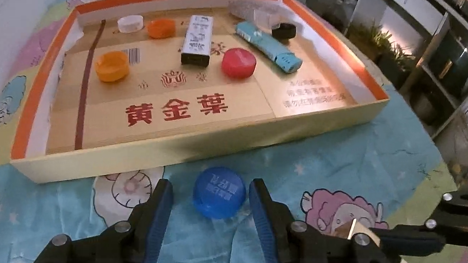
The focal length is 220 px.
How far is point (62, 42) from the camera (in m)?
0.18
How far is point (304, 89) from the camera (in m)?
0.19
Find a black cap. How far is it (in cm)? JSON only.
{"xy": [285, 30], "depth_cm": 22.6}
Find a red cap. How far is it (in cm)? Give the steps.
Position in the image: (239, 62)
Edges: (223, 59), (255, 68)
Apparent size = sqrt((255 - 223)**2 + (68 - 59)**2) = 33 px
Real size ~ 2.9 cm
Depth = focal length * real size / apparent size = 220 * 2.9 / 33 = 19.3 cm
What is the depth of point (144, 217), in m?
0.09
